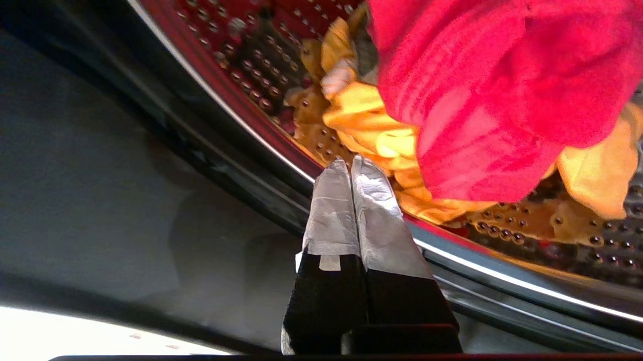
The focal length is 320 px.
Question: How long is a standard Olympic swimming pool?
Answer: A standard Olympic swimming pool is 50 metres long.

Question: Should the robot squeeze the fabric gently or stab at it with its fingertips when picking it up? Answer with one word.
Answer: Gently

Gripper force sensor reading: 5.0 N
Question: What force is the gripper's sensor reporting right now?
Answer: 5.0 N

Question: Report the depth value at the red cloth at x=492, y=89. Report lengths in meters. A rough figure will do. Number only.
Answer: 0.19

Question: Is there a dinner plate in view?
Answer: No, there is no dinner plate in view.

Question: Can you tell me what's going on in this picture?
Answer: A gripper with silver-taped fingertips is reaching toward red and orange-yellow cloths inside a perforated metal drum, like that of a washing machine.

